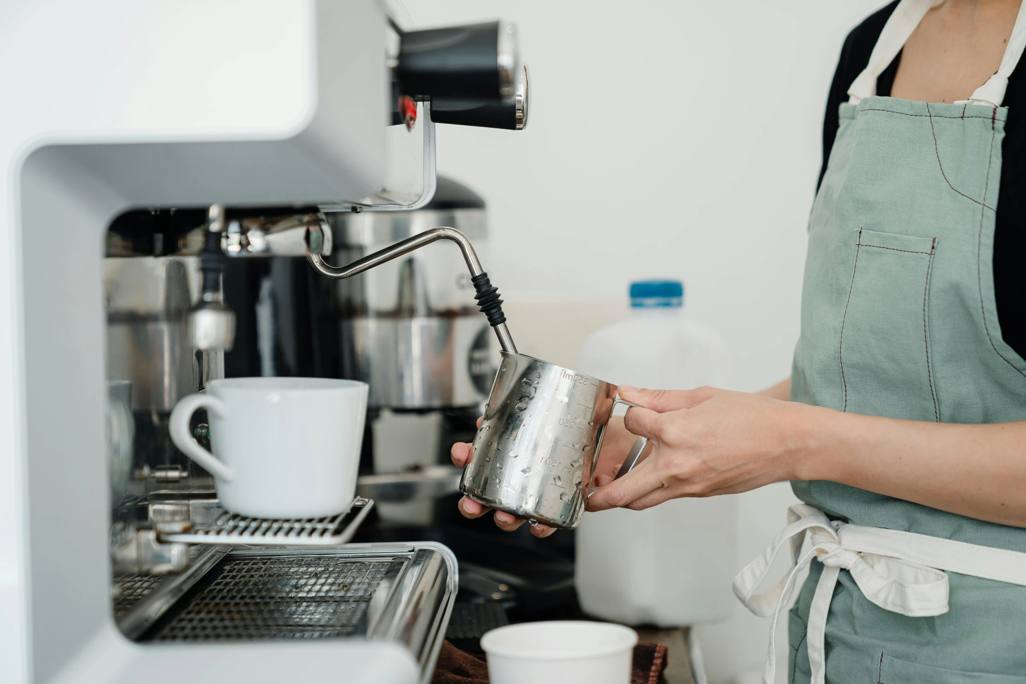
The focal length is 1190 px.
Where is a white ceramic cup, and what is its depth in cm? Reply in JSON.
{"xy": [278, 443], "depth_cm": 69.7}
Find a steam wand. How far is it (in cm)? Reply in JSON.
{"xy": [406, 247], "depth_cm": 78.3}
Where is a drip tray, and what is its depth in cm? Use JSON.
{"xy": [281, 599], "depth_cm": 73.8}
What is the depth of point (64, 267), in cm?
64.5
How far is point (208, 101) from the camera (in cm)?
59.8
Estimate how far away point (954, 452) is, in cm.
82.6
